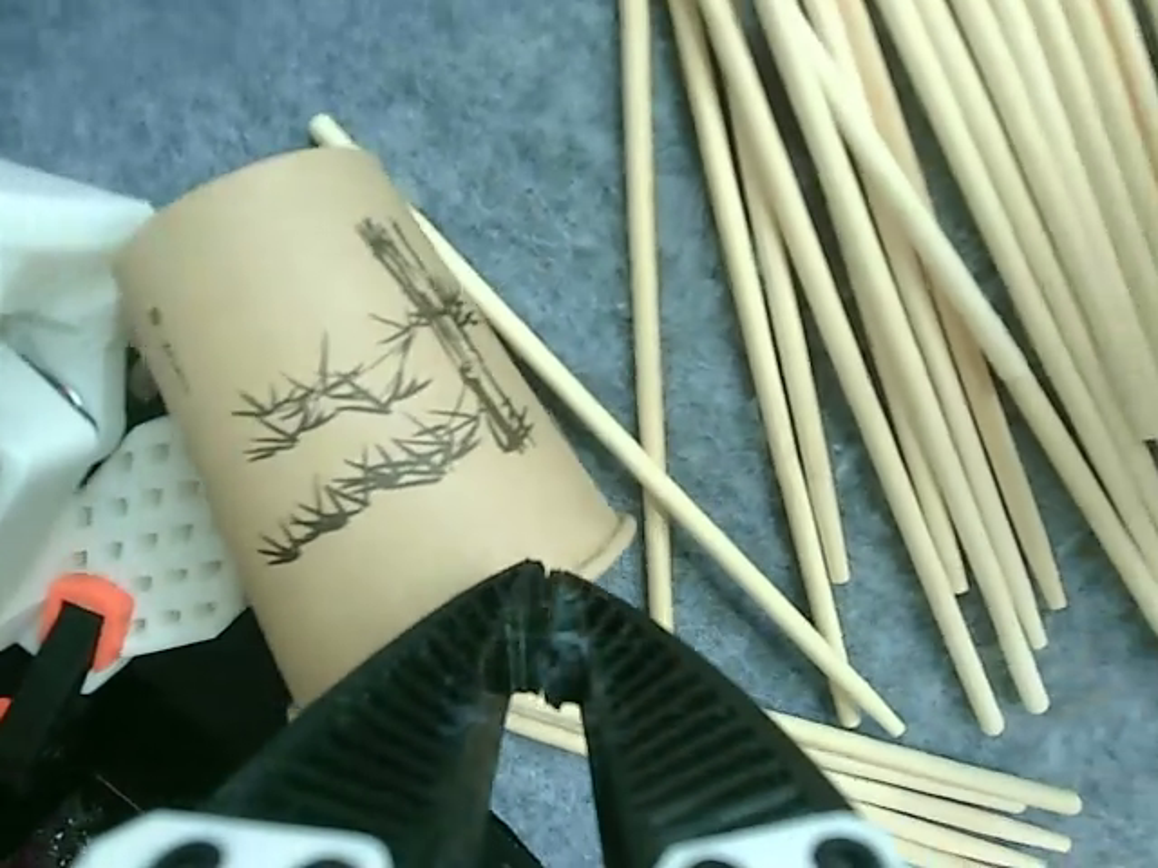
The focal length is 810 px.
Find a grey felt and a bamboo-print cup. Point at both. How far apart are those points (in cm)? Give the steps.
Grey felt: at (484, 100), depth ≈ 17.0 cm
Bamboo-print cup: at (380, 456), depth ≈ 13.3 cm
Difference across the image ≈ 7.4 cm
Depth difference = 17.0 - 13.3 = 3.7 cm
Straight-line distance = sqrt(difference across the image^2 + depth difference^2) = sqrt(7.4^2 + 3.7^2) = 8.3 cm
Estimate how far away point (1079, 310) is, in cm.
16.9
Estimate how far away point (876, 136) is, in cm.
16.0
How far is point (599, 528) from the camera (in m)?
0.148
